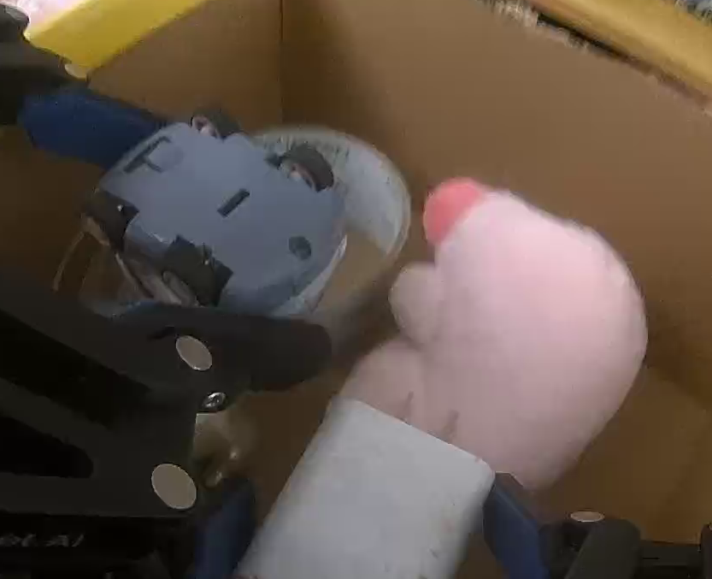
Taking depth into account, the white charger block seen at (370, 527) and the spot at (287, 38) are 202 mm apart.
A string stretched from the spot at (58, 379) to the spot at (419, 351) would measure 113 mm.
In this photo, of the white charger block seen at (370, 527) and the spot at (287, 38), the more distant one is the spot at (287, 38).
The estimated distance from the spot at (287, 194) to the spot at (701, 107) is 121 mm.
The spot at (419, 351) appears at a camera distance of 180 mm.
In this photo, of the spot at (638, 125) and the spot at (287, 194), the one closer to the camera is the spot at (287, 194).
